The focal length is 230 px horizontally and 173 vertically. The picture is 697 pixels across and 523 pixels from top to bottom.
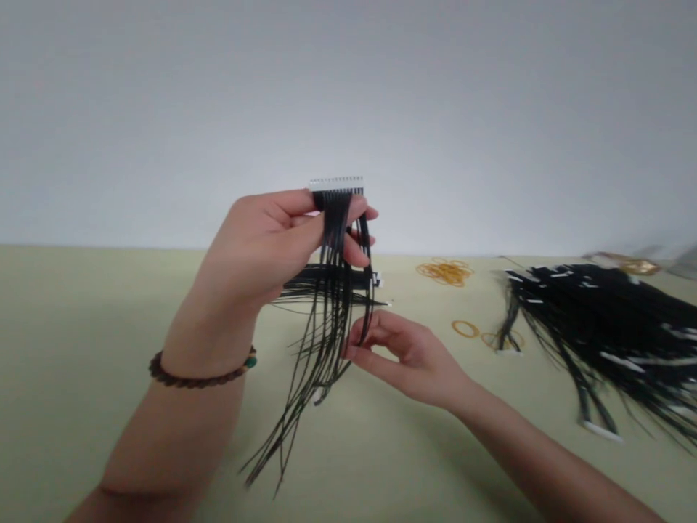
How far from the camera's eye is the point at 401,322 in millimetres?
200

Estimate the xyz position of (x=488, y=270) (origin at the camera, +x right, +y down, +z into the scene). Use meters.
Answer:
(0.382, 0.032, 0.655)

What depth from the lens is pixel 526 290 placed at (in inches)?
22.45

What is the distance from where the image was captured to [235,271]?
0.113 m

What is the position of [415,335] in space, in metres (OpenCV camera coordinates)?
(0.054, 0.080, 0.191)

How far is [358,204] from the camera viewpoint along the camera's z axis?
133mm

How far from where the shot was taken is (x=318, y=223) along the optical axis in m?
0.124

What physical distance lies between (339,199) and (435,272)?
54.0 centimetres

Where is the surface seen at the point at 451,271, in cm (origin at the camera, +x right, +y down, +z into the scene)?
(27.1, 3.6, 62.8)

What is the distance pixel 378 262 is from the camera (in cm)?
60.3

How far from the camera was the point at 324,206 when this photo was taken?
129 mm

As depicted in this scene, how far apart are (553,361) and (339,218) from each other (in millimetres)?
484

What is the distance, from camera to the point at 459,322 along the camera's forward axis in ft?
1.435

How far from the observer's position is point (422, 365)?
180 mm
